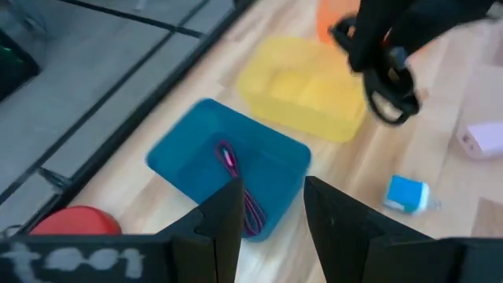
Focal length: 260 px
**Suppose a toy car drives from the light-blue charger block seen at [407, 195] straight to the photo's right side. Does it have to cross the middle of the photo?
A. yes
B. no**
B

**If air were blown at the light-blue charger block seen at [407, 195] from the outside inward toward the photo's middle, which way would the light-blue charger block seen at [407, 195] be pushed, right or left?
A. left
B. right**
A

